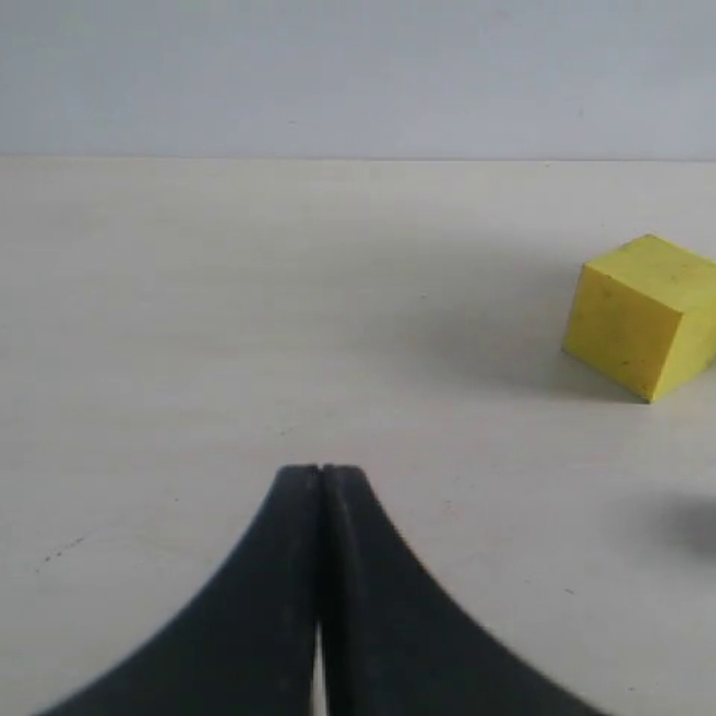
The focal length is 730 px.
Q: Would it be wrong to say the gripper is to the right of the yellow cube at column 655, row 306 in the wrist camera image?
a: yes
b: no
A: a
Q: Sweeping sideways from the photo's centre, which direction gets you to the edge without ever passing the yellow cube at column 655, row 306, left or right?
a: right
b: left
A: b
